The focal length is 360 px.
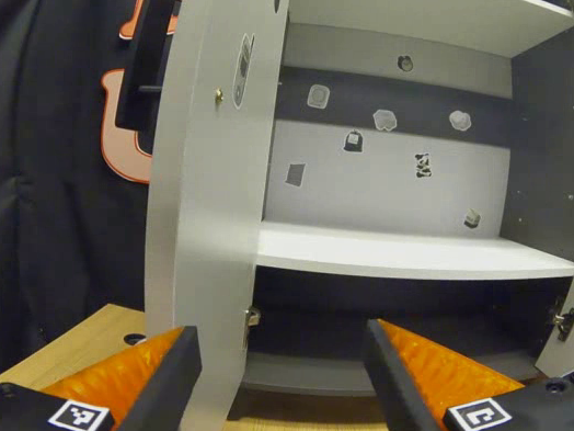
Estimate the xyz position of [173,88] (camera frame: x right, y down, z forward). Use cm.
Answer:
(-4.4, -5.4, 12.0)

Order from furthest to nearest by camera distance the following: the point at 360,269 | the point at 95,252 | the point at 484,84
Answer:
the point at 95,252 → the point at 484,84 → the point at 360,269

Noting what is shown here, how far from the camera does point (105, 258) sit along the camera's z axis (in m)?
0.79

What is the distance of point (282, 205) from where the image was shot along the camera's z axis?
638 mm

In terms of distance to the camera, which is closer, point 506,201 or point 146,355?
point 146,355

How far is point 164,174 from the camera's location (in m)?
0.13

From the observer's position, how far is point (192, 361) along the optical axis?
5.27 inches

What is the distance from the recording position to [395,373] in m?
0.11

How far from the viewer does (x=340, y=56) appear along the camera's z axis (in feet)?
1.84

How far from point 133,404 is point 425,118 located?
634 mm

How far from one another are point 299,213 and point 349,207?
93mm

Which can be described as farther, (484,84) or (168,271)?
(484,84)

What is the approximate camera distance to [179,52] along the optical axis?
0.12 m

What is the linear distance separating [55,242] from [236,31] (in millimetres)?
808

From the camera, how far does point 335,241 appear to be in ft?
1.64

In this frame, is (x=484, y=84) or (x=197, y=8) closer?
(x=197, y=8)

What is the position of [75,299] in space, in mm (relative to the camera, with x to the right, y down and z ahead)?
(-542, 268, 771)

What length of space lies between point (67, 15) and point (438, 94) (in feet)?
3.10

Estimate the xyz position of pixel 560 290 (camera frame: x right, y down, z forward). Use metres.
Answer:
(0.415, 0.148, 0.407)

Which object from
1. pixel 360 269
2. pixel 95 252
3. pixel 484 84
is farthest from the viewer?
pixel 95 252

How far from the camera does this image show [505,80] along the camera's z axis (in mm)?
547

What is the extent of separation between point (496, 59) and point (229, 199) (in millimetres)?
646

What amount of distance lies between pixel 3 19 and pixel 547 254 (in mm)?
1310
